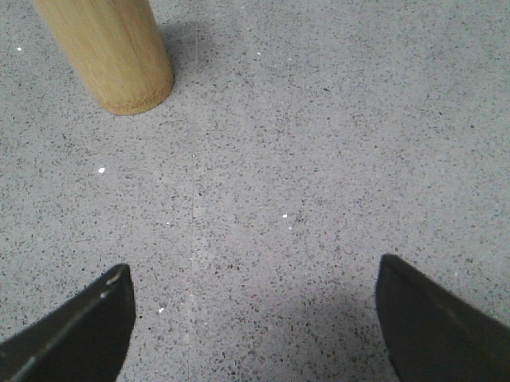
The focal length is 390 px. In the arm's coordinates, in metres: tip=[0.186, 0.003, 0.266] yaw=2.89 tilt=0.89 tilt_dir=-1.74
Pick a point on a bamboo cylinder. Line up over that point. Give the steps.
Bamboo cylinder: pixel (110, 40)
Going straight down, the gripper lands at: (290, 355)
Error right in the picture ≈ -0.113 m
Error up in the picture ≈ 0.204 m
Picture right, in the arm's axes = (cos(yaw), sin(yaw)) = (cos(2.89), sin(2.89)) = (-0.969, 0.249)
Picture up, in the arm's axes = (-sin(yaw), cos(yaw)) = (-0.249, -0.969)
Move = error right * picture right + error up * picture up = -0.113 * (-0.969, 0.249) + 0.204 * (-0.249, -0.969) = (0.059, -0.226) m
Target = tip + move = (0.186, 0.003) + (0.059, -0.226) = (0.245, -0.223) m
Distance to move = sqrt(0.059^2 + (-0.226)^2) = 0.234 m
Lined up to begin with (within 0.02 m)? 0.234 >= 0.02, so no
